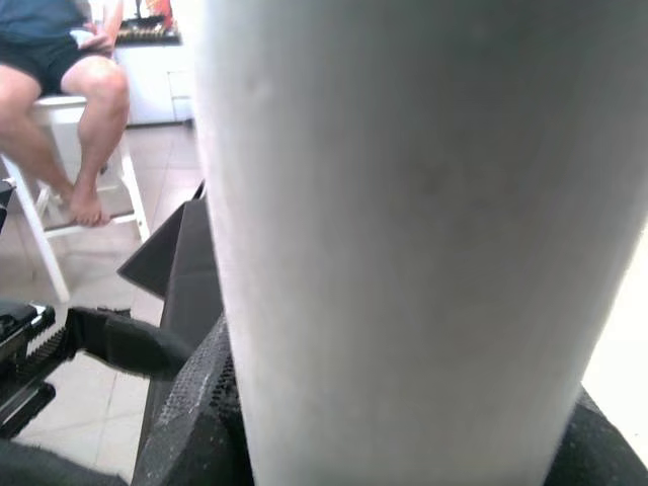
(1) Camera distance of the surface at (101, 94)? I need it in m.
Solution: about 1.006 metres
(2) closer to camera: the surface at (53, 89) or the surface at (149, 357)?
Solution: the surface at (149, 357)
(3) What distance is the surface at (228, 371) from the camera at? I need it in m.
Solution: about 0.067 metres
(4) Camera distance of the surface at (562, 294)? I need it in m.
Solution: about 0.052 metres
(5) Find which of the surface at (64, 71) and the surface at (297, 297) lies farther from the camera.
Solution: the surface at (64, 71)
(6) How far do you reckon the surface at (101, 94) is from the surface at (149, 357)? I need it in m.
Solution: about 1.034 metres
